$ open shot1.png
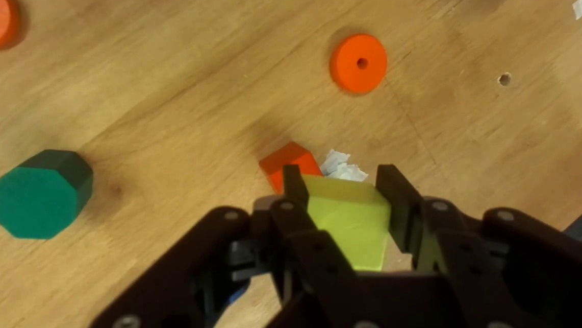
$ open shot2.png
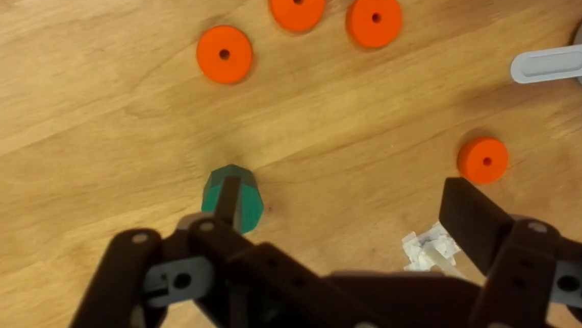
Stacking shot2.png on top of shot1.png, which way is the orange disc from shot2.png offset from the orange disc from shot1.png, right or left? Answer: Left
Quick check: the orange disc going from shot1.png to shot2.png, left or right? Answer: Left
